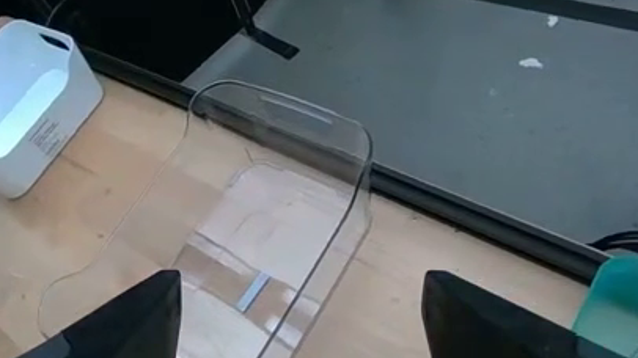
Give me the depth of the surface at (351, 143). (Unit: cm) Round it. The depth is 40 cm.
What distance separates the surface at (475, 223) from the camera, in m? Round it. Around 0.42 m.
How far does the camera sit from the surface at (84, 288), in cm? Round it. About 48 cm.
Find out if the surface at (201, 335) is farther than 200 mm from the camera yes
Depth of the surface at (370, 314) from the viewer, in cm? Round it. Somewhere near 42 cm.
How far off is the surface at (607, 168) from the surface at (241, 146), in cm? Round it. approx 113 cm
